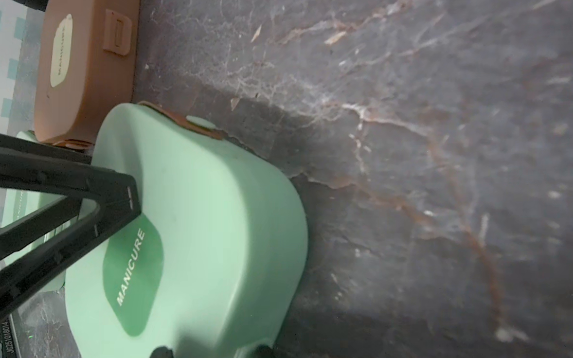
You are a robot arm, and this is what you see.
**Distance of the spot at pixel (171, 188) from the lens? Report lengths in centimetres.**
10.9

**Give me the depth of the brown case at (85, 46). Report lengths in centimetres.**
16.5

**Give me the depth of the spot at pixel (373, 187). Report lengths in centimetres.**
9.2

**From the camera's point of view, how much farther is the spot at pixel (108, 326) than the spot at pixel (465, 334)? Report lengths in centimetres.**
4.3

**Looking at this photo, is the spot at pixel (354, 26) farther from the camera than the spot at pixel (547, 312)? Return a boolean.**
true

**How far does the camera sit from the spot at pixel (98, 24)? Report lengths in centimetres.**
16.8

